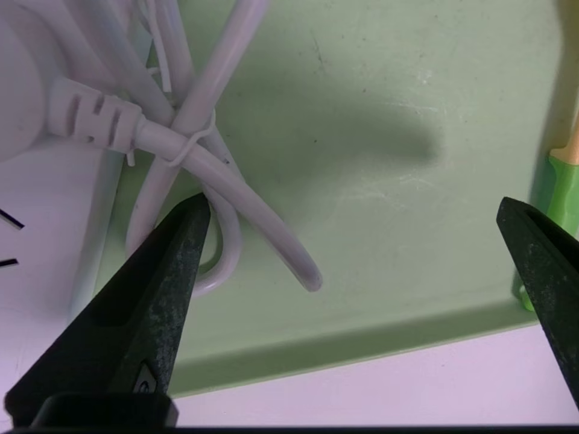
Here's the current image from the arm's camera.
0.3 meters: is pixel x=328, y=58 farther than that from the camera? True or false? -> false
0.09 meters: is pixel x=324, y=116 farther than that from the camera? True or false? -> true
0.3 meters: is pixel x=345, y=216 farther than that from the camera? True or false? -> false
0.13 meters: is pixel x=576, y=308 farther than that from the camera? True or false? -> false
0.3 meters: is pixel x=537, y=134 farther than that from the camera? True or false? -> false
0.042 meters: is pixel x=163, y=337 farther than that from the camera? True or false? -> true
